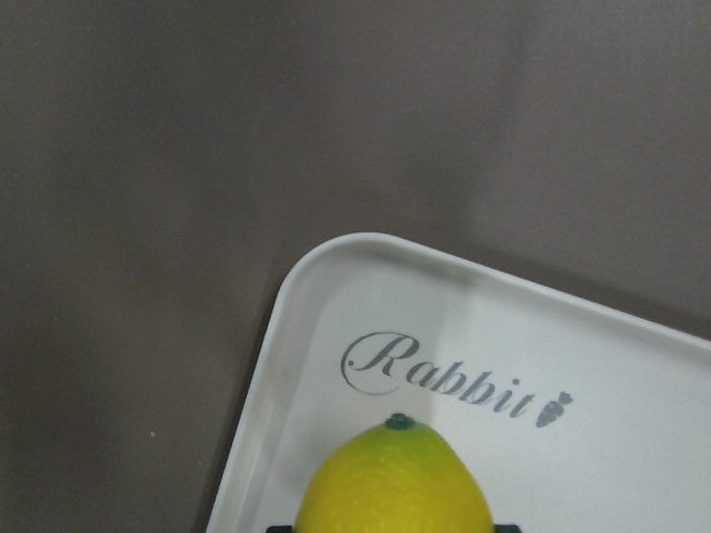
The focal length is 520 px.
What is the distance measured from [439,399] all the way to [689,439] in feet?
0.320

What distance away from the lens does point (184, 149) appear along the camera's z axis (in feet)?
0.639

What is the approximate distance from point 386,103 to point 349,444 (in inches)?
4.70

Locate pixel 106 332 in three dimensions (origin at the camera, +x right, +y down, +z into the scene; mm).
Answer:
(-100, 25, 207)

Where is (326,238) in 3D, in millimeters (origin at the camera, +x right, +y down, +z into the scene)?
(-11, -12, 197)

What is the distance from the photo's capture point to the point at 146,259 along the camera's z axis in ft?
0.663

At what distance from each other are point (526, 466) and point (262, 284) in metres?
0.126

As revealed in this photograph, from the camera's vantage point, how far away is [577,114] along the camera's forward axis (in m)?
0.186

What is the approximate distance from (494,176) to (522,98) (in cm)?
2.9

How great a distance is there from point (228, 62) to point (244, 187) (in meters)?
0.045

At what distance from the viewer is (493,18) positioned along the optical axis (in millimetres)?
182

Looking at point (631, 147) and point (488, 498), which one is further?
point (488, 498)

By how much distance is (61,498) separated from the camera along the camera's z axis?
219mm

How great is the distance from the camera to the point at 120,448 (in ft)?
0.704

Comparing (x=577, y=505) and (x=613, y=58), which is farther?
(x=577, y=505)

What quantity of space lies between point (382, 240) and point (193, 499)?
5.33 inches

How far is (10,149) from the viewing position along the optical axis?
19.8cm

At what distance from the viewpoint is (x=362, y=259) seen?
0.195 m

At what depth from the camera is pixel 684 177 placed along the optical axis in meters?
0.187

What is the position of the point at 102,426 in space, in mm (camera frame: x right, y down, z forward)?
(-105, 65, 213)
